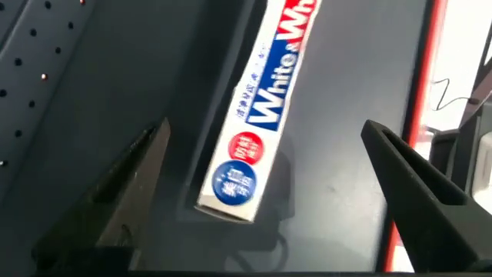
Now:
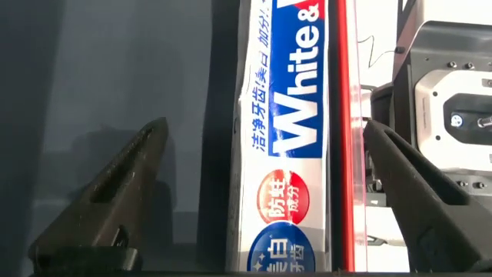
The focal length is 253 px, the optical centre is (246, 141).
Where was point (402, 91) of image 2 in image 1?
[467, 139]
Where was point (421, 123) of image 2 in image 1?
[480, 172]
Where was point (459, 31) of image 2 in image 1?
out of view
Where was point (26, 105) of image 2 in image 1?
[202, 93]
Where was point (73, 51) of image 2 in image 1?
[234, 65]
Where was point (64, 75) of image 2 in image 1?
[226, 79]
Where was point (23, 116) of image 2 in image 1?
[200, 99]
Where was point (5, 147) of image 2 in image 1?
[188, 116]
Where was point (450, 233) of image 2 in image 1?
on the gripper
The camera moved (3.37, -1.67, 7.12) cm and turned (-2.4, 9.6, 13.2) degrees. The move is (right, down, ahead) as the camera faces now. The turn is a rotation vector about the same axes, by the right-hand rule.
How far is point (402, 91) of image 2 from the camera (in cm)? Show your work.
Same point in image 1: (467, 139)
Lens distortion: small
Corrected for the turn = (467, 139) rotated by (2.4, -9.6, -13.2) degrees = (396, 89)
Parallax in x = 396 - 402 = -6 px, too small to triangulate
Depth ~ 38.2 cm
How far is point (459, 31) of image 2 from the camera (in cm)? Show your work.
Same point in image 1: out of view, so can't triangulate
Depth ~ 36.3 cm
